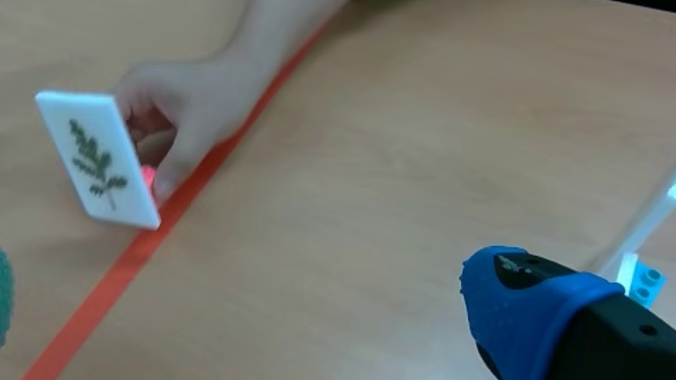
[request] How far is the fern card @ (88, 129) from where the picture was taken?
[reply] 0.339m
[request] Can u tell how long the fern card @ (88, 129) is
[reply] 0.094m
